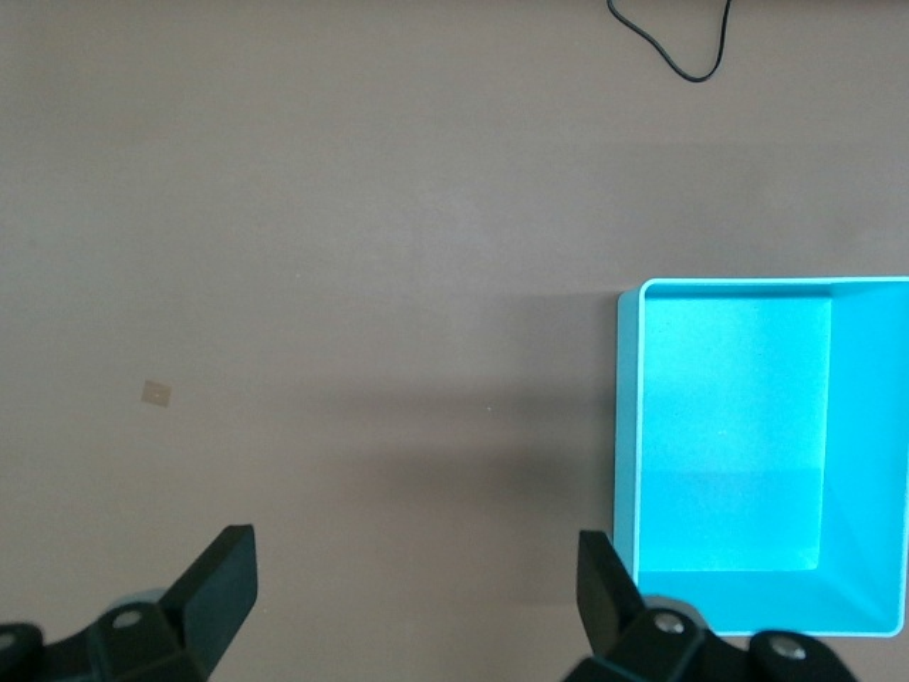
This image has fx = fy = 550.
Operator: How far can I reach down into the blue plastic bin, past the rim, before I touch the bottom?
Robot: about 9.4 cm
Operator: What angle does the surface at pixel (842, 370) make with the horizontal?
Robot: about 88 deg
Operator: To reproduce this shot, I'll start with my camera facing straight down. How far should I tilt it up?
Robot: about 4 deg
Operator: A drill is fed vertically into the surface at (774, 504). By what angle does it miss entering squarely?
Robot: about 1 deg
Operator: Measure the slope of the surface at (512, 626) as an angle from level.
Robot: about 0 deg
